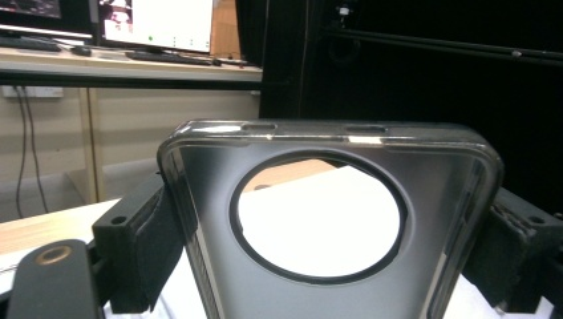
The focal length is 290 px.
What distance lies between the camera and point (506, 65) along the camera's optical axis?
1.057 metres

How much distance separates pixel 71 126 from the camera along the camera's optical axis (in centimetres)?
122.6

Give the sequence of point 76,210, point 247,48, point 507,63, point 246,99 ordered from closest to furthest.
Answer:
1. point 76,210
2. point 507,63
3. point 246,99
4. point 247,48

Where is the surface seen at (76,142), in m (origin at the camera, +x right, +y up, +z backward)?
(-0.906, 0.073, -1.260)

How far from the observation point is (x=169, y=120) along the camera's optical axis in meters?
1.556

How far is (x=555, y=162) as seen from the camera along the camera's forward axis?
1.002 metres

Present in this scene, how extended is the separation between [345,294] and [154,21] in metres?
1.871

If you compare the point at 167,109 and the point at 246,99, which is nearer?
the point at 167,109

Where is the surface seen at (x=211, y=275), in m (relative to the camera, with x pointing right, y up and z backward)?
(-0.022, -0.036, -0.089)

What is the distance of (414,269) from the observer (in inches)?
3.23

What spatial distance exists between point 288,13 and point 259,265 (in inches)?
58.65

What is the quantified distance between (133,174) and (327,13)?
1.319 m

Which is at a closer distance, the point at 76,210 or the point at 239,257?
the point at 239,257

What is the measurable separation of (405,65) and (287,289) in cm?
144.3

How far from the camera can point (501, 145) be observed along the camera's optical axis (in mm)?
1108

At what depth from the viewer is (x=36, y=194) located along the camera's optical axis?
1.213 meters

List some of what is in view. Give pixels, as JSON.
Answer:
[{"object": "phone case", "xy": [325, 266]}]

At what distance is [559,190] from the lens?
1.004m
